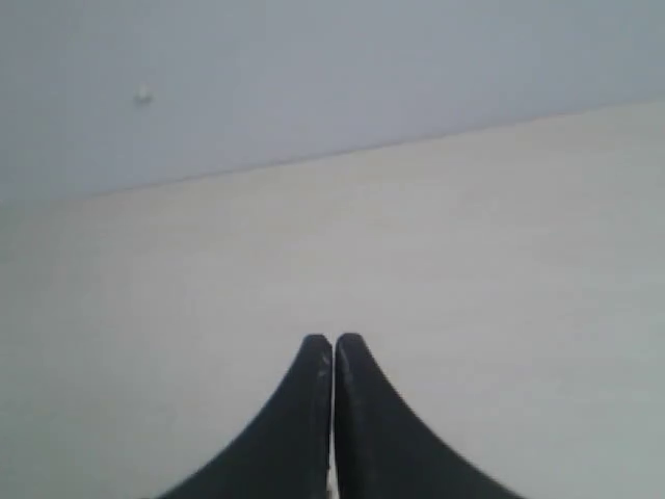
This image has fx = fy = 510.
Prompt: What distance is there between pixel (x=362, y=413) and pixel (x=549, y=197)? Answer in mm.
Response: Roughly 392 millimeters.

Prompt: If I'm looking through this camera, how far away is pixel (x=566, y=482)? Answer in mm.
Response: Roughly 310 millimeters from the viewpoint.

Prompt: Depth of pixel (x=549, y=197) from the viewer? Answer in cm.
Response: 42.9 centimeters from the camera.

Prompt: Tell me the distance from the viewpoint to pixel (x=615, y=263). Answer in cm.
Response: The camera is 37.3 centimeters from pixel (x=615, y=263).

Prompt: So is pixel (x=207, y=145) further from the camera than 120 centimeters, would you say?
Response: no

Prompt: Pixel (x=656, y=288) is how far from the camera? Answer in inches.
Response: Somewhere near 13.8 inches.

